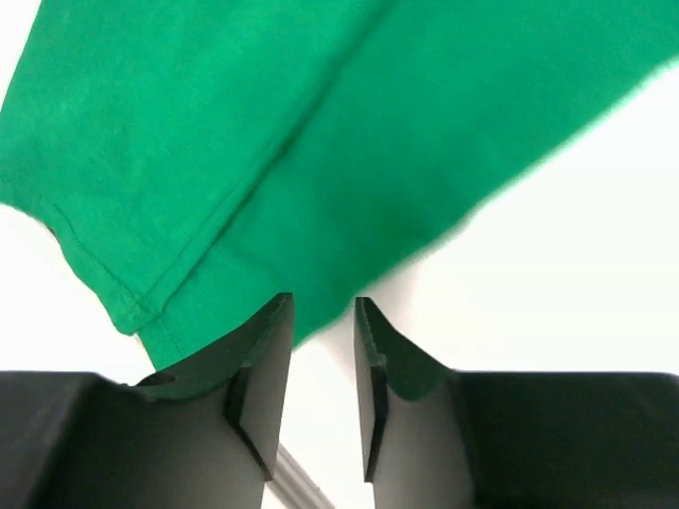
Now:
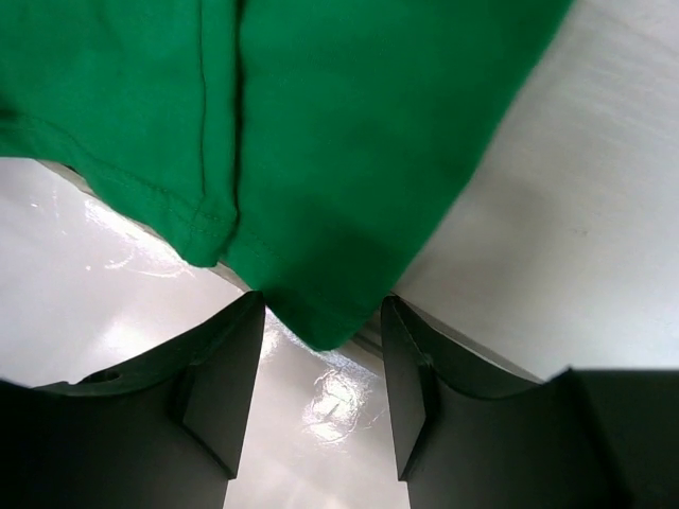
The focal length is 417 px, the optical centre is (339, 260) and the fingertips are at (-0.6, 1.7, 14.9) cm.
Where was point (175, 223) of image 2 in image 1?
[118, 302]
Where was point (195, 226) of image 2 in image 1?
[132, 311]
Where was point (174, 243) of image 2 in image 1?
[111, 314]
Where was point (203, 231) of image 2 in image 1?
[135, 315]
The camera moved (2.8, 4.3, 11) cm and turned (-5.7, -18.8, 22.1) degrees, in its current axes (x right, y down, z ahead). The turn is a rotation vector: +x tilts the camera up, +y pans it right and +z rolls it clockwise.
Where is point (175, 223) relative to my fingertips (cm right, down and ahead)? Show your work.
Same point in image 1: (118, 302)
Lens distortion: small
Corrected for the turn = (118, 302) rotated by (5.7, 18.8, -22.1) degrees = (291, 306)
Shift in x = 291 - 175 = 116 px
Pixels from centre = 291 - 339 = -48 px
Depth = (focal length * move right - pixels from centre * move ahead) / shift = (417 * 2.8 - (-48) * 11) / 116 = (1167.6 - (-528)) / 116 = 1695.6 / 116 = 14.6 cm
Right of the camera = (x - centre x) * depth / focal length = (175 - 339) * 14.6 / 417 = -5.7 cm
Down from the camera = (y - centre y) * depth / focal length = (223 - 260) * 14.6 / 417 = -1.3 cm
From the fingertips = (right, down, depth) - fingertips = (-5.7, -1.3, 14.6) - (-0.6, 1.7, 14.9) = (-5.1, -3.0, -0.3) cm
If I closed now, would that point be between the fingertips? no
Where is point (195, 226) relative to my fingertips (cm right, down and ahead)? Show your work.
Same point in image 1: (132, 311)
Lens distortion: small
Corrected for the turn = (132, 311) rotated by (5.7, 18.8, -22.1) degrees = (304, 309)
Shift in x = 304 - 195 = 109 px
Pixels from centre = 304 - 339 = -35 px
Depth = (focal length * move right - pixels from centre * move ahead) / shift = (417 * 2.8 - (-35) * 11) / 109 = (1167.6 - (-385)) / 109 = 1552.6 / 109 = 14.2 cm
Right of the camera = (x - centre x) * depth / focal length = (195 - 339) * 14.2 / 417 = -4.9 cm
Down from the camera = (y - centre y) * depth / focal length = (226 - 260) * 14.2 / 417 = -1.2 cm
From the fingertips = (right, down, depth) - fingertips = (-4.9, -1.2, 14.2) - (-0.6, 1.7, 14.9) = (-4.3, -2.9, -0.7) cm
If I closed now, would that point be between the fingertips? no
